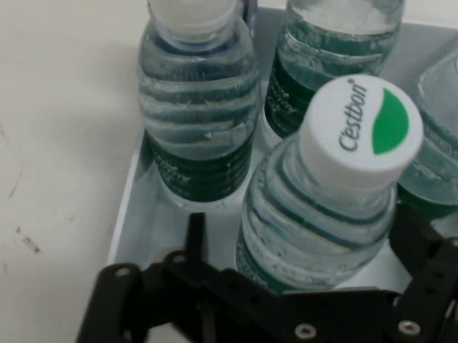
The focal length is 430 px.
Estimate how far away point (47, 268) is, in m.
0.284
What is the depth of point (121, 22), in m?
0.375
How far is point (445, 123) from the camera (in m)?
0.175
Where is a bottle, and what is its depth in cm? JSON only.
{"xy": [320, 200], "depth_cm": 13.6}
